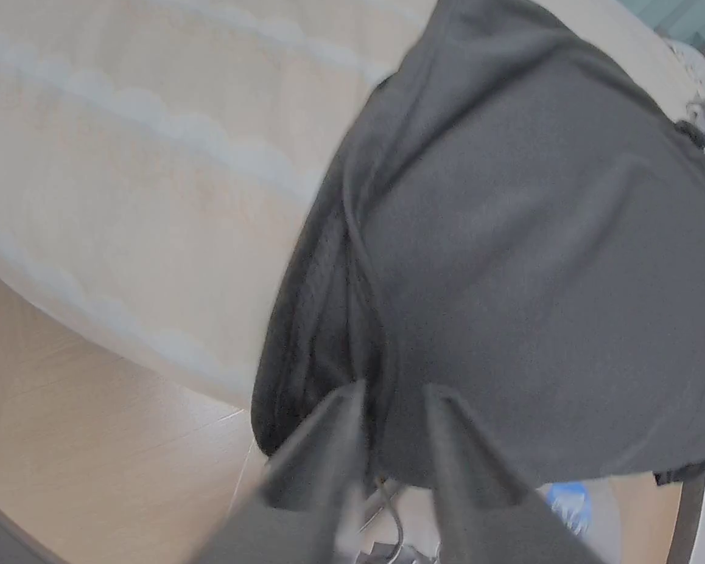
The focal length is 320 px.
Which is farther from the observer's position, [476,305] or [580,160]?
[580,160]

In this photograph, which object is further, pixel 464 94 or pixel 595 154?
pixel 595 154

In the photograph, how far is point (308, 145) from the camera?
120 millimetres

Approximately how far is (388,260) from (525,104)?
0.146 m

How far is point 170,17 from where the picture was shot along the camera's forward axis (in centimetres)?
11.5

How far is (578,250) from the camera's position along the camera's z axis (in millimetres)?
140

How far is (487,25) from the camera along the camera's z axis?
0.172 metres

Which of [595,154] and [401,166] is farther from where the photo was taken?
[595,154]

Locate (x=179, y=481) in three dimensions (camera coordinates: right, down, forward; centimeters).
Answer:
(-27.0, 31.5, 42.9)

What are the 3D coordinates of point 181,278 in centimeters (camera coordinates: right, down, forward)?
(-5.8, 0.0, 10.2)

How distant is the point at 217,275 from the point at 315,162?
0.186 ft

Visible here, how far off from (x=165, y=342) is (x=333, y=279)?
65 millimetres

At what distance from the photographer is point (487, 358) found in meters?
0.127

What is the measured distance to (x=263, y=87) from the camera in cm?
12.1

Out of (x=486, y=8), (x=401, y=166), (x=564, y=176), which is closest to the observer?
(x=401, y=166)

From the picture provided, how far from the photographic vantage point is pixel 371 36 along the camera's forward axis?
146 mm

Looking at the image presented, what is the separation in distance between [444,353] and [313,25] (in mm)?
179

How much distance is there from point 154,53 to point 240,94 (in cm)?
5.0

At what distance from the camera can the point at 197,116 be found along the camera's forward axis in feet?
0.360

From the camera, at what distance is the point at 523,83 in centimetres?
16.7

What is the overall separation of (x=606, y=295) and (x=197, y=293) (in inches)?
7.73

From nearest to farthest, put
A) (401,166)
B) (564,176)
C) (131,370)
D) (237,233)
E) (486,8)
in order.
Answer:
(237,233) → (401,166) → (564,176) → (486,8) → (131,370)

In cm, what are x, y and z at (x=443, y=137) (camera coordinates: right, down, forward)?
(4.3, -6.9, 13.6)
